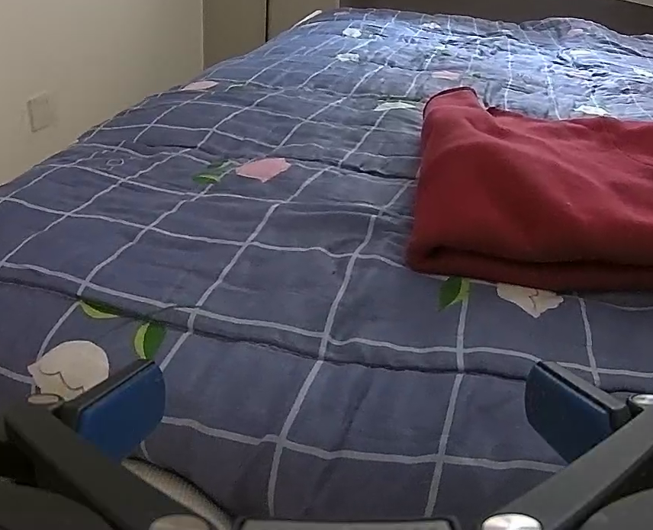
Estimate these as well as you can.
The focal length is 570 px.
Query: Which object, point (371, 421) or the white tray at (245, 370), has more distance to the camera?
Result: not visible
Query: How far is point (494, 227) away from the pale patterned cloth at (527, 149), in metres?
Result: not visible
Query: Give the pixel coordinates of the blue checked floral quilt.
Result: (203, 235)
